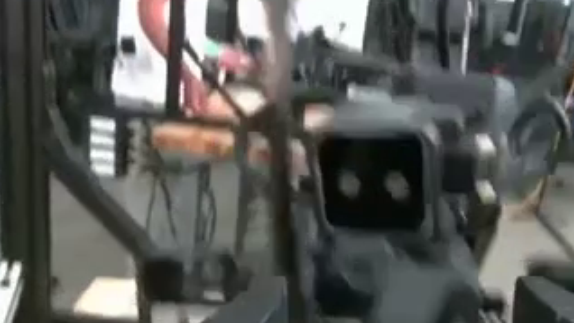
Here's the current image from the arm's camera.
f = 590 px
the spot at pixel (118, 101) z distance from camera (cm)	181.2
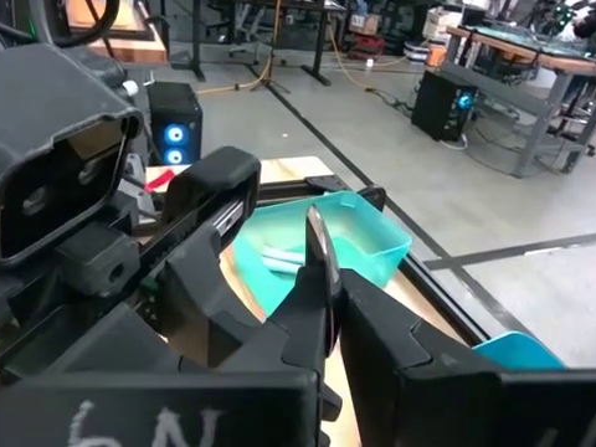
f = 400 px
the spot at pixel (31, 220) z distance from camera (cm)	11.4
